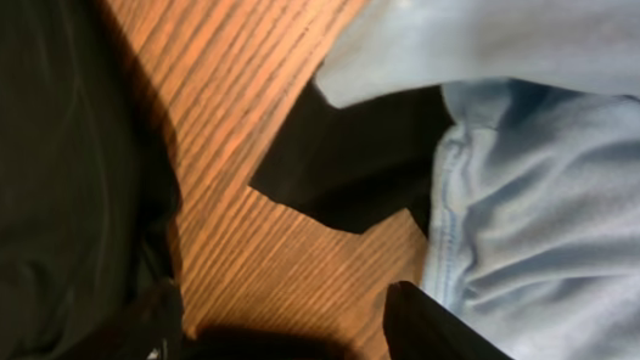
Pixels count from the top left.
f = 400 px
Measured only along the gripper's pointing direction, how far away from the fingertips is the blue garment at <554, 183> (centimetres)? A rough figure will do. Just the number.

4

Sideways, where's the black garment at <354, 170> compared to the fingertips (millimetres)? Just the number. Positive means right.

29

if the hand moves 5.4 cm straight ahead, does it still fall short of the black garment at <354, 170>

Yes.

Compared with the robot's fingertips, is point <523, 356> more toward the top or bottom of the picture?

Bottom.

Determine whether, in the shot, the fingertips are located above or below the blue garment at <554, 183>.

Below.

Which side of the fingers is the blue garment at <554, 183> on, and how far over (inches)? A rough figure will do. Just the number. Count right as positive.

3

